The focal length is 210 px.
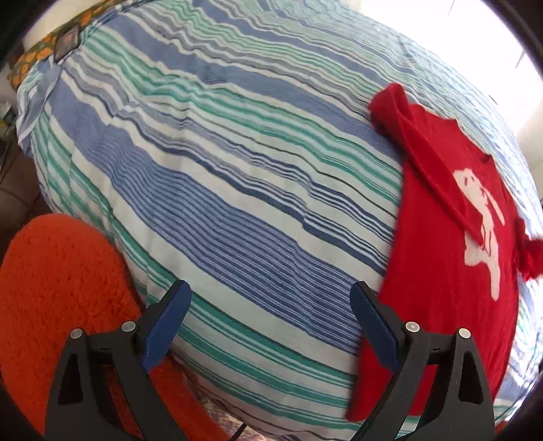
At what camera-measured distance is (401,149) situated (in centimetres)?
24.4

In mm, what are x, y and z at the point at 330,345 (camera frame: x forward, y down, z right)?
(143, 96, 49)

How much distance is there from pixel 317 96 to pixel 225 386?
1.226 ft

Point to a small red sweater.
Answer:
(451,244)

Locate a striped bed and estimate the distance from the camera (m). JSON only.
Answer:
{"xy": [237, 163], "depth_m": 0.206}

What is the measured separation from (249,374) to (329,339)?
2.69 inches

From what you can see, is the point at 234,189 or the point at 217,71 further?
the point at 217,71

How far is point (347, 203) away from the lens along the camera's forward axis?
0.657ft

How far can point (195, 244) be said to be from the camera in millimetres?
168

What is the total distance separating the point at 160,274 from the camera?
5.95 inches

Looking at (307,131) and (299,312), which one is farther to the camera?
(307,131)

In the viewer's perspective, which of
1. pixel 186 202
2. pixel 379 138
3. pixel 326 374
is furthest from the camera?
pixel 379 138

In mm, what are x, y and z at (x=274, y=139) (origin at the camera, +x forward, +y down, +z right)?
(226, -99, 6)

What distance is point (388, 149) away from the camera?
0.797ft

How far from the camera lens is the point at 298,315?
152 mm

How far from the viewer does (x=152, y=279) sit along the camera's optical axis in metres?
0.15

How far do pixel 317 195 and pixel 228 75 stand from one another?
0.851 ft

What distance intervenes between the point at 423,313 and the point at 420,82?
0.63m

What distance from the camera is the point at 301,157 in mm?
218

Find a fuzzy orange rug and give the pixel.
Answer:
(57, 288)
